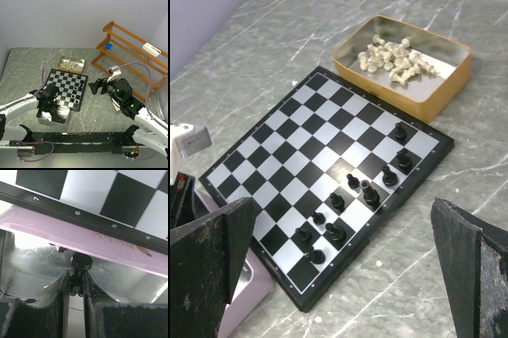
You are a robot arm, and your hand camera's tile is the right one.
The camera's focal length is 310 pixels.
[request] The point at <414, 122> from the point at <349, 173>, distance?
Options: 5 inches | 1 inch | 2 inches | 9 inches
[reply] 5 inches
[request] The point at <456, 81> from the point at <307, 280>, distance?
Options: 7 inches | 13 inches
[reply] 13 inches
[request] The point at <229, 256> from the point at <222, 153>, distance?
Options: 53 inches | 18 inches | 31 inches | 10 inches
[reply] 18 inches
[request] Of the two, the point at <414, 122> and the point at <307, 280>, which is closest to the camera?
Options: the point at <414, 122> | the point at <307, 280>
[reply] the point at <307, 280>
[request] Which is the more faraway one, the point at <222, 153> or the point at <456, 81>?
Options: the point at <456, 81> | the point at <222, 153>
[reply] the point at <222, 153>
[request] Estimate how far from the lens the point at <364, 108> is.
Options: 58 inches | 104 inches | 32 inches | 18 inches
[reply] 18 inches
